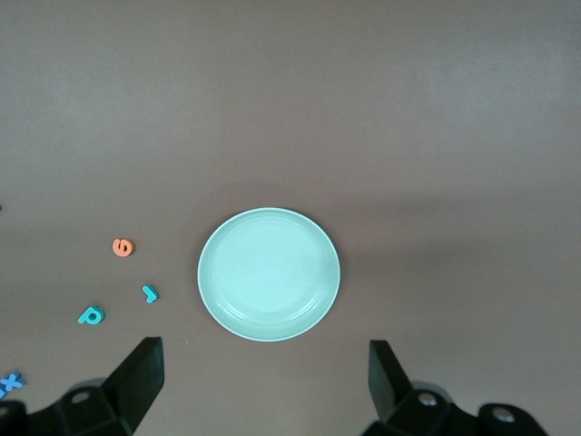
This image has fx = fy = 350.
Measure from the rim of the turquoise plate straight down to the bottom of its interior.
21 mm
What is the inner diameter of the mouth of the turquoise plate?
187 mm
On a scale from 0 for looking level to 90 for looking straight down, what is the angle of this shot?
77 degrees
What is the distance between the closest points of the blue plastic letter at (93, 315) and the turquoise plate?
150 mm
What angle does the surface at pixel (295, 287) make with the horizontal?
1 degree
